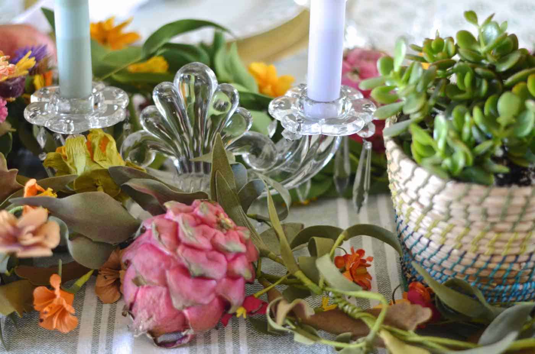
> Which one is deeper in the image, the pink flower seen at [354, 77] or the glass candlestick holder seen at [322, 113]?
The pink flower.
> I want to know how far the green leaf seen at [89, 215] is from the camera. No need to be exact.
Approximately 28 inches.
> Identify the larger of the glass candlestick holder seen at [322, 113] and the pink flower seen at [354, 77].
The pink flower.
